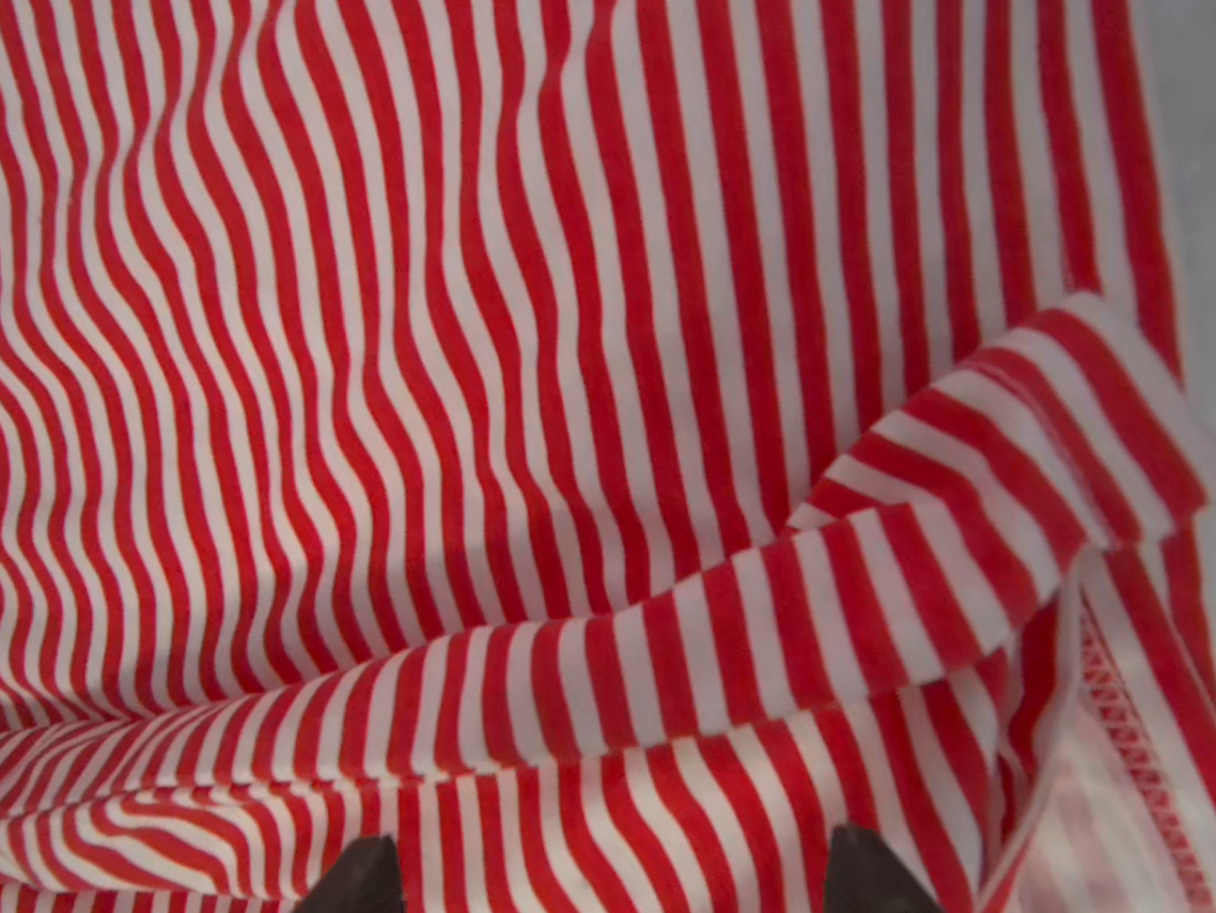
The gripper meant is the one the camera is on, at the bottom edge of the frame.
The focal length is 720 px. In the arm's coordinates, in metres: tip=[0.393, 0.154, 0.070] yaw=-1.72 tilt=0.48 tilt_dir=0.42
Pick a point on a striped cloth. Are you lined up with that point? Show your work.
Striped cloth: at (386, 334)
Spot straight below the gripper: (646, 760)
Error right in the image ≈ -0.060 m
Error up in the image ≈ 0.071 m
Image right, in the arm's axes = (cos(yaw), sin(yaw)) = (cos(-1.72), sin(-1.72)) = (-0.149, -0.989)
Image up, in the arm's axes = (-sin(yaw), cos(yaw)) = (0.989, -0.149)
Move = error right × image right + error up × image up = -0.060 × (-0.149, -0.989) + 0.071 × (0.989, -0.149) = (0.079, 0.049) m
Target = tip + move = (0.393, 0.154) + (0.079, 0.049) = (0.472, 0.203) m
Distance to move = √(0.079² + 0.049²) = 0.093 m
Lined up (within 0.02 m)? 0.093 ≥ 0.02, so no
